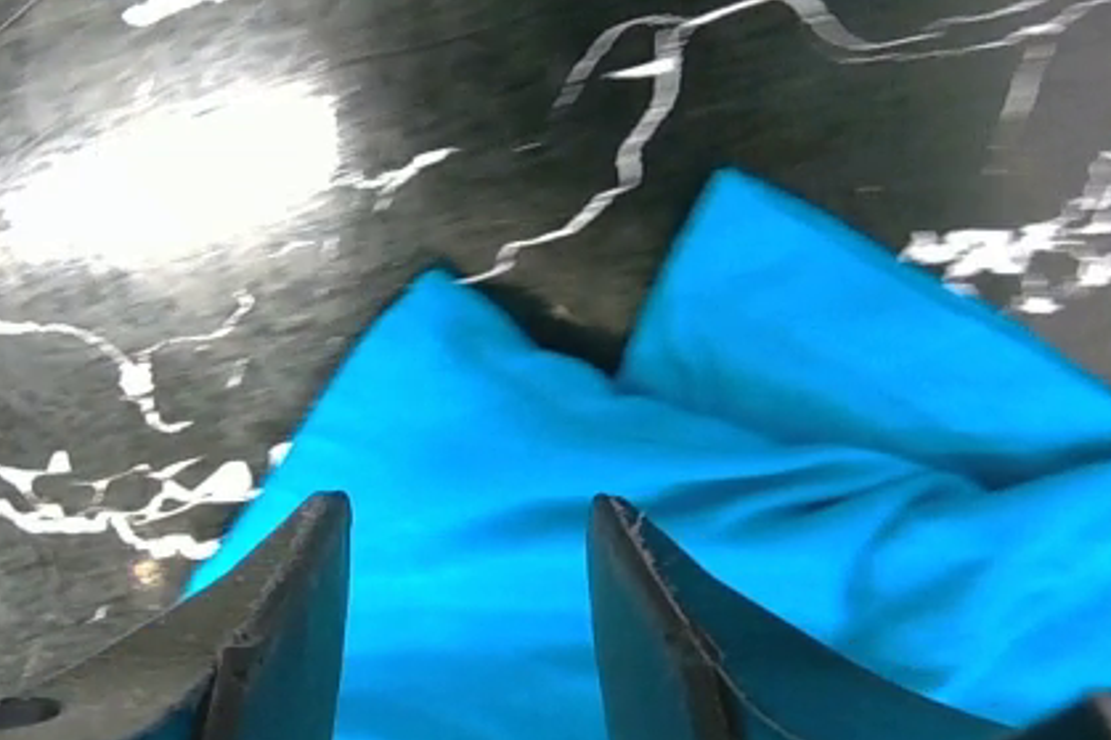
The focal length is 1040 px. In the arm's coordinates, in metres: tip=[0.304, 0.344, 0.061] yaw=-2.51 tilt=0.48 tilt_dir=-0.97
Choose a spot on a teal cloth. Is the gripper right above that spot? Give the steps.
Teal cloth: pixel (857, 446)
Going straight down, the gripper lands at: (463, 412)
Gap right in the picture ≈ 0.073 m
Gap up in the picture ≈ -0.012 m
Picture right, in the arm's axes = (cos(yaw), sin(yaw)) = (cos(-2.51), sin(-2.51)) = (-0.807, -0.590)
Picture up, in the arm's axes = (-sin(yaw), cos(yaw)) = (0.590, -0.807)
Move = gap right · picture right + gap up · picture up = 0.073 · (-0.807, -0.590) + (-0.012) · (0.590, -0.807) = (-0.066, -0.033) m
Goal = tip + move = (0.304, 0.344) + (-0.066, -0.033) = (0.238, 0.311) m
Length of the move = √((-0.066)² + (-0.033)²) = 0.074 m
Lined up (within 0.02 m)? 0.074 ≥ 0.02, so no
